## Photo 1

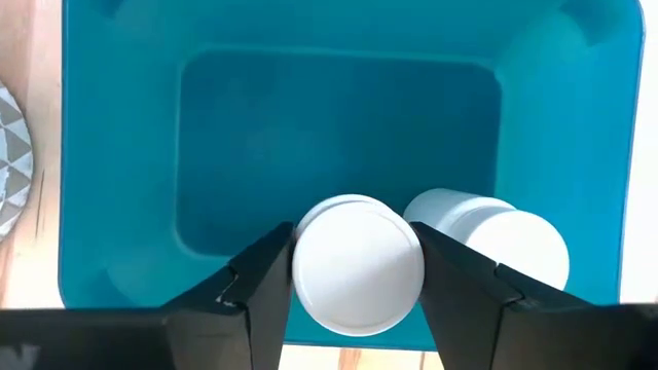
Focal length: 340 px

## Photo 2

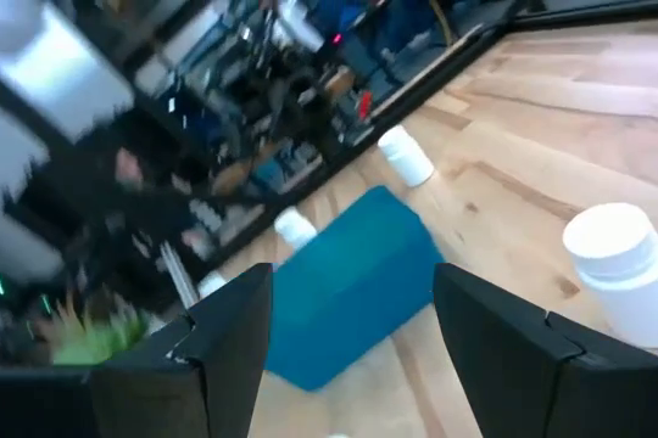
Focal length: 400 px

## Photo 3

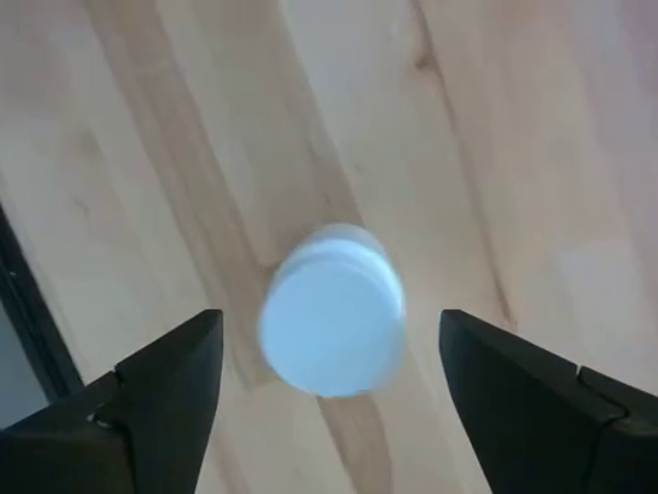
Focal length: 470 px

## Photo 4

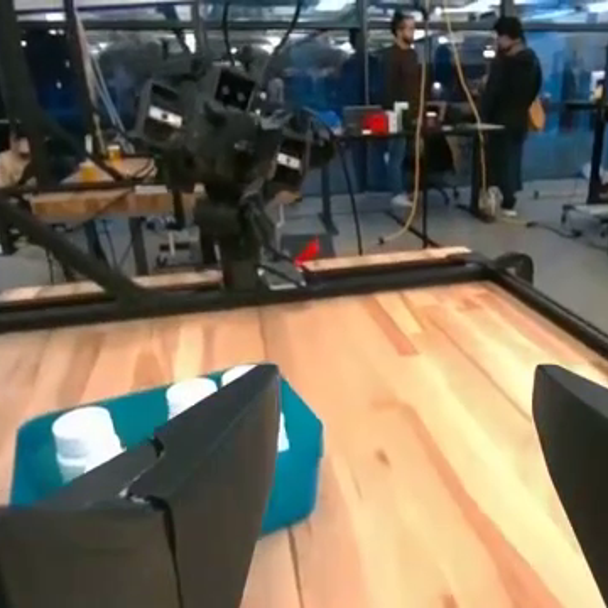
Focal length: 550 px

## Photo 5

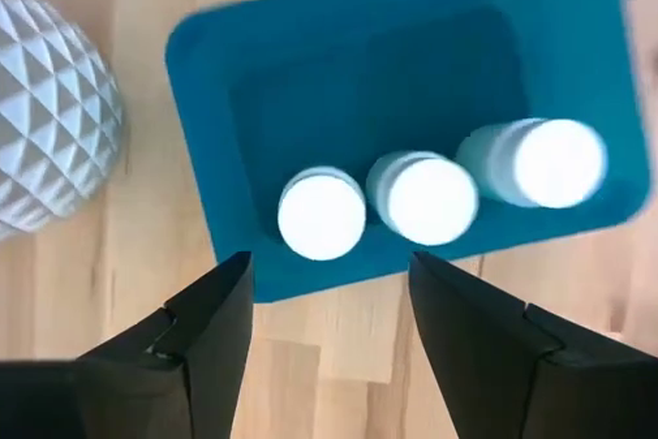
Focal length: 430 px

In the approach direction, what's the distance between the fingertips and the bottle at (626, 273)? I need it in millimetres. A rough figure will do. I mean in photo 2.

63

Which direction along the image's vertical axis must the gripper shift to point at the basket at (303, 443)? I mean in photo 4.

down

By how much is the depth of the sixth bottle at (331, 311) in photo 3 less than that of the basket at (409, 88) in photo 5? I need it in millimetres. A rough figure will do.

120

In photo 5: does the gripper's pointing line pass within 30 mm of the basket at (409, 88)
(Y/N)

N

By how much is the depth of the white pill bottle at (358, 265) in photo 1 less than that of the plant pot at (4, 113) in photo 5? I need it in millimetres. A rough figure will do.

58

